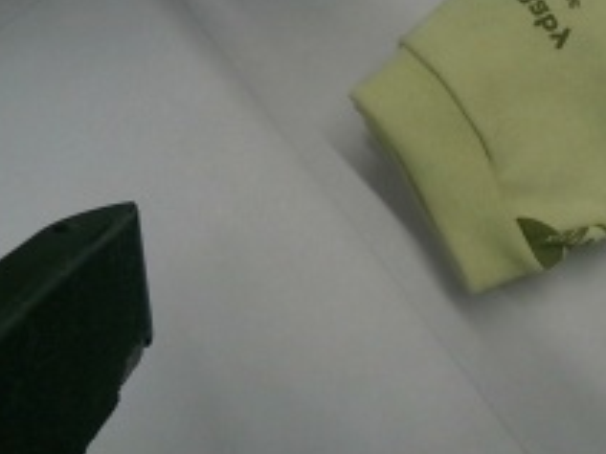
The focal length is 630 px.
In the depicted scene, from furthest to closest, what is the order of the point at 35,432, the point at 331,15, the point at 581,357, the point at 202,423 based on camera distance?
the point at 331,15 > the point at 202,423 > the point at 581,357 > the point at 35,432

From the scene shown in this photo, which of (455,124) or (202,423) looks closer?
(455,124)

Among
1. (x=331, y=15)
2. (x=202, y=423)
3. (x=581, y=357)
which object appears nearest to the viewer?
(x=581, y=357)

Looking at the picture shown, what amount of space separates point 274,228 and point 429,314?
0.059m

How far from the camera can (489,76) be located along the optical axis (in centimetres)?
16.6

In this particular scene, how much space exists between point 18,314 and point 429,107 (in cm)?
12.3

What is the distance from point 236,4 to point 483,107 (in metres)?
0.128

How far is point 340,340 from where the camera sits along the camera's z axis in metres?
0.185

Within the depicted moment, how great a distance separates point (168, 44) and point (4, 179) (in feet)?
0.262

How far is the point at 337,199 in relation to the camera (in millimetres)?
203

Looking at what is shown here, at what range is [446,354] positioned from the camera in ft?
0.568

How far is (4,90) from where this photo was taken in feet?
0.895

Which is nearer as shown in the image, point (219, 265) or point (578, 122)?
point (578, 122)

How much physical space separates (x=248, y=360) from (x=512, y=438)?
0.259 feet

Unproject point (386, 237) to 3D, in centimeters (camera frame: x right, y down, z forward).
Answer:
(2.6, 0.3, 19.2)

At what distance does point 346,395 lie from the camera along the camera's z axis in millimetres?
179

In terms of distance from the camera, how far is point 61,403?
7.5 centimetres

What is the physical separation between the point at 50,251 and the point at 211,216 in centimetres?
13.5

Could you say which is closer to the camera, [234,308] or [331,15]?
[234,308]

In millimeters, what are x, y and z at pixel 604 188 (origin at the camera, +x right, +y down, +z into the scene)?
(81, -10, 158)

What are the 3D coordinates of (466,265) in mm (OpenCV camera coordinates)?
(43, 10, 160)

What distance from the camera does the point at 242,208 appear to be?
0.700ft

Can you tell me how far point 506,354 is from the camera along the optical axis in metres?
0.168
